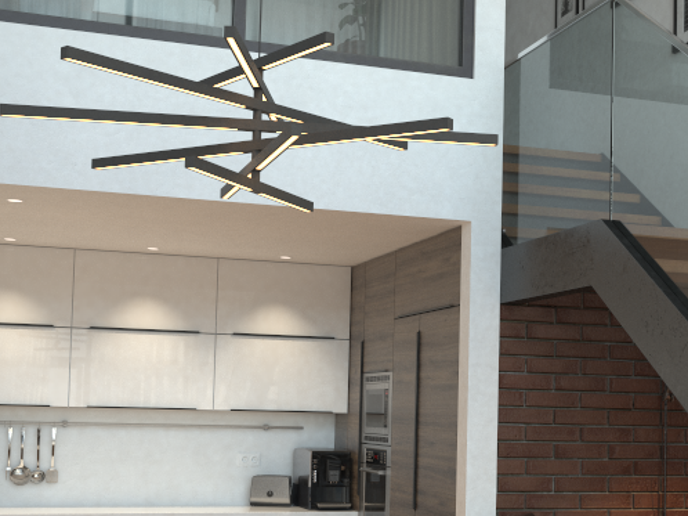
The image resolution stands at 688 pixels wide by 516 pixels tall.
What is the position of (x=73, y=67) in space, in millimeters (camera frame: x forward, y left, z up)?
(5523, 1176, 829)

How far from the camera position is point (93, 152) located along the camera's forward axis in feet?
18.0

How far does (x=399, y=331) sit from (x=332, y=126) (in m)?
3.96

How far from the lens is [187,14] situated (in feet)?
18.8

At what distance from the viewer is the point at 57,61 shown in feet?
18.1

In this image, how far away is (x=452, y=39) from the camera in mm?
6086

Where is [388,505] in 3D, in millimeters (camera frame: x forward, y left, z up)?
(6915, -255, -1410)

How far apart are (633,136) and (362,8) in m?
1.69

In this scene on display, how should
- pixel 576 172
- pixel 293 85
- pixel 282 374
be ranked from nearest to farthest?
pixel 576 172 < pixel 293 85 < pixel 282 374

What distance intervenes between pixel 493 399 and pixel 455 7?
1.93 meters

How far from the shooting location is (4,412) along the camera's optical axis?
757cm

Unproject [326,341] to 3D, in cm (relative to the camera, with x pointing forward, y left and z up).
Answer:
(784, 11, -53)

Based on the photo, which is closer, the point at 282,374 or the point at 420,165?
the point at 420,165

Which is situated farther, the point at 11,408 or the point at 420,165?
the point at 11,408

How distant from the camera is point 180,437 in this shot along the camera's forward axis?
309 inches

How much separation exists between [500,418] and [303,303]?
88.4 inches

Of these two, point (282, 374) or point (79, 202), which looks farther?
point (282, 374)

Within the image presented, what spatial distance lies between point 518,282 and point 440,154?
0.74 m

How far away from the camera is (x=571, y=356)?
19.8 ft

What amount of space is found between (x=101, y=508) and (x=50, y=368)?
893mm

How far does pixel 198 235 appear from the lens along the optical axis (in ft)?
22.2

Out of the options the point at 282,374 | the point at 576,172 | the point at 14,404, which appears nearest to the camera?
the point at 576,172

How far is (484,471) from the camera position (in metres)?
5.83
